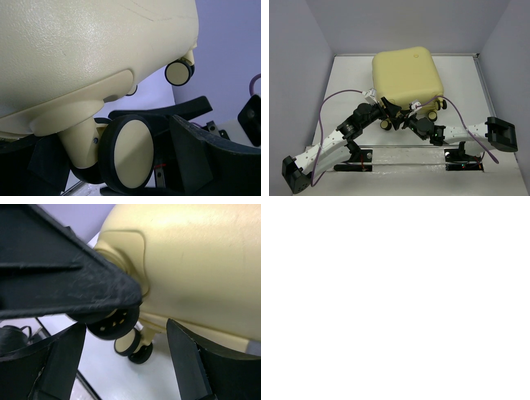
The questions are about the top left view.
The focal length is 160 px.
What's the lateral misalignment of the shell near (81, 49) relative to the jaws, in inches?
Just about 0.7 in to the left.
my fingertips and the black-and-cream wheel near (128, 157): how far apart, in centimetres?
That's about 4.6 cm.
